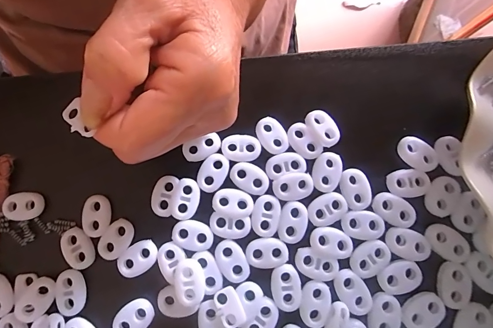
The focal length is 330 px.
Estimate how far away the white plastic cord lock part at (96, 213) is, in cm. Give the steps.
Endpoints: (96, 194), (96, 237)
True span ~ 2.4 cm
Span in pixels = 237 - 194 = 43 px
Depth = focal length * true span / span in pixels = 330 * 2.4 / 43 = 18.4 cm
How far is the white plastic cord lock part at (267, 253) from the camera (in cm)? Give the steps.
Endpoints: (245, 253), (288, 253)
True span ~ 2.3 cm
Span in pixels = 288 - 245 = 43 px
Depth = focal length * true span / span in pixels = 330 * 2.3 / 43 = 17.7 cm
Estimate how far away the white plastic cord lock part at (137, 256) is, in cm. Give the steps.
Endpoints: (119, 271), (156, 246)
True span ~ 2.4 cm
Span in pixels = sqrt((156 - 119)**2 + (271 - 246)**2) = 45 px
Depth = focal length * true span / span in pixels = 330 * 2.4 / 45 = 17.6 cm
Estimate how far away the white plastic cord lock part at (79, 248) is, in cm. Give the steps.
Endpoints: (67, 230), (86, 268)
True span ~ 2.3 cm
Span in pixels = sqrt((86 - 67)**2 + (268 - 230)**2) = 42 px
Depth = focal length * true span / span in pixels = 330 * 2.3 / 42 = 18.1 cm
